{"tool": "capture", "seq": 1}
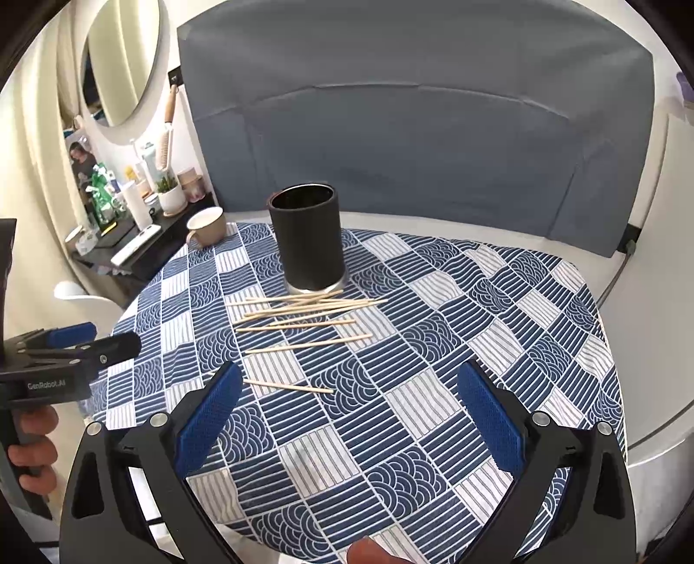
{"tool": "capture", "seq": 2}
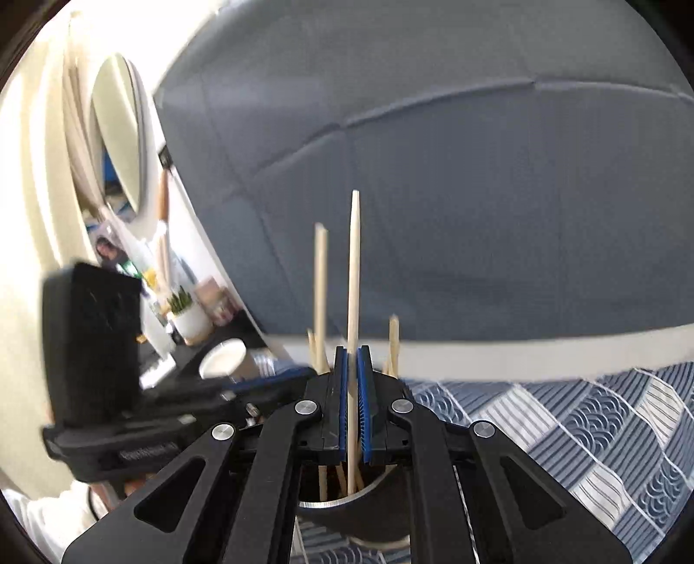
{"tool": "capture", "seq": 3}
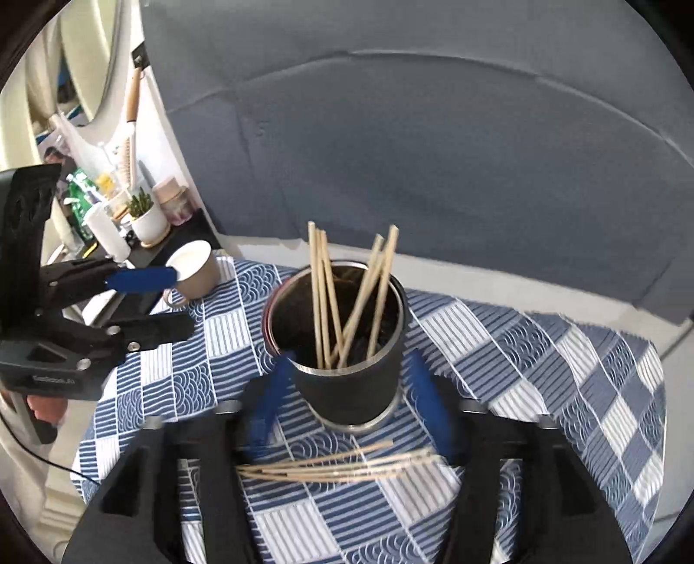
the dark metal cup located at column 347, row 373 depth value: 15.4 centimetres
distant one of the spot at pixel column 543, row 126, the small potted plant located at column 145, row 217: the small potted plant located at column 145, row 217
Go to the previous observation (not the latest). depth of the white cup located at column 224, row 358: 42.8 centimetres
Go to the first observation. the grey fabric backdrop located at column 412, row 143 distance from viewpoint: 47.7 centimetres
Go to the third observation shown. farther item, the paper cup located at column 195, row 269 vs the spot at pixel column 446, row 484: the paper cup located at column 195, row 269
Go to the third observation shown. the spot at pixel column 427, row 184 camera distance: 32.2 centimetres
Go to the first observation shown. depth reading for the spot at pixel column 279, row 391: 33.2 centimetres
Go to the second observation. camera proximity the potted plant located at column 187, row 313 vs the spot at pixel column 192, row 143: the spot at pixel column 192, row 143
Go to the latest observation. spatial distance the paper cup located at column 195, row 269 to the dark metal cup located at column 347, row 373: 34.5 centimetres
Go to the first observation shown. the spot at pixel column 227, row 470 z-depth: 24.9 centimetres
